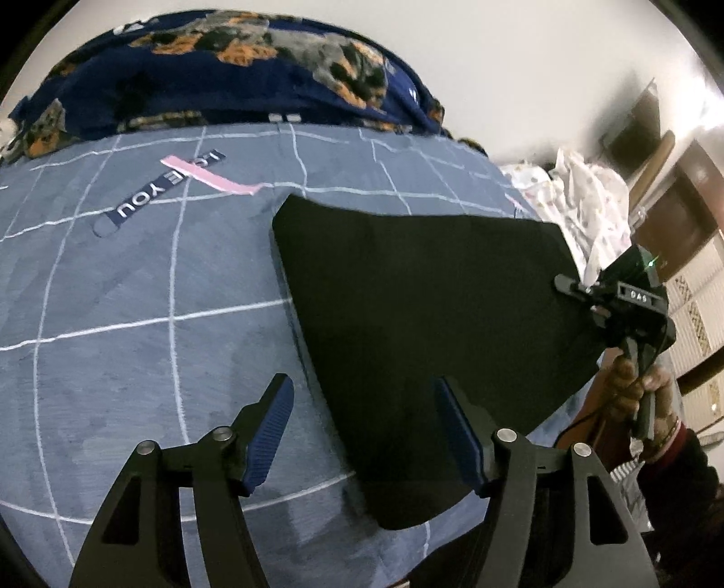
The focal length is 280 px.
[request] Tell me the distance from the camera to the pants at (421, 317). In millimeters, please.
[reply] 199 millimetres
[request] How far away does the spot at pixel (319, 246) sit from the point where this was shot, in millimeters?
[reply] 212 millimetres
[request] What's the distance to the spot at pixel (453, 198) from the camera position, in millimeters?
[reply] 389 millimetres
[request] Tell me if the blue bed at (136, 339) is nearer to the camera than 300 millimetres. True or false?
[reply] true
